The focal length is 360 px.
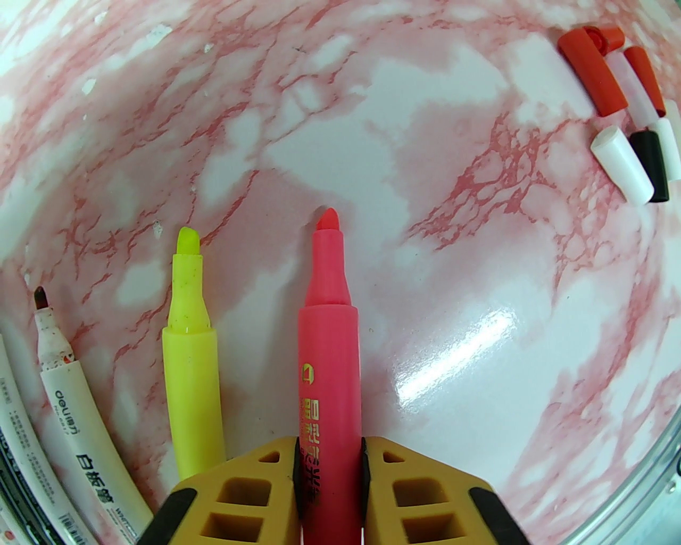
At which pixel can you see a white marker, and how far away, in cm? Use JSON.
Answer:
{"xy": [64, 383], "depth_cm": 7.9}

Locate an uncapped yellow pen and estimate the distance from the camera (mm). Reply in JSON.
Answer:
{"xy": [189, 346], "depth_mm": 83}

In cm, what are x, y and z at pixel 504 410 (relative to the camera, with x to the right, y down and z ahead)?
(5.8, 4.6, 10.3)

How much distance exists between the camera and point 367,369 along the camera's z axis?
9.9 centimetres

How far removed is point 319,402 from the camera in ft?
0.253

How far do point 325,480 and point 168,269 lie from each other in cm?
6.9

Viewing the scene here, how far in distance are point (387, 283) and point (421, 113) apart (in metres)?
0.052

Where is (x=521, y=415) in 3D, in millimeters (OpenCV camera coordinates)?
(66, 49, 104)

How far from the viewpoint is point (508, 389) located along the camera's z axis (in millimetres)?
103

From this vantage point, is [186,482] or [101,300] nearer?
[186,482]

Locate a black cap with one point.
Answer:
[652, 159]

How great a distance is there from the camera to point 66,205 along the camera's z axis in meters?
0.090

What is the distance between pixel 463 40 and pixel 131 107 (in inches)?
4.52

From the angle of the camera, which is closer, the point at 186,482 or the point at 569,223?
the point at 186,482

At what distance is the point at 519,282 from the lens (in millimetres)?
102

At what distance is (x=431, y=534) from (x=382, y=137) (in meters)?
0.103

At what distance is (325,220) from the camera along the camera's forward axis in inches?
3.74

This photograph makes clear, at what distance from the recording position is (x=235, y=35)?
0.307 ft

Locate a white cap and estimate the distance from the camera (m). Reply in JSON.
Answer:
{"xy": [622, 165], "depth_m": 0.094}

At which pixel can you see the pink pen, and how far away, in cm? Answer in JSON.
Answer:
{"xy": [327, 330], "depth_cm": 8.0}

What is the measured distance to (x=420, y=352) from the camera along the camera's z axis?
0.100 metres
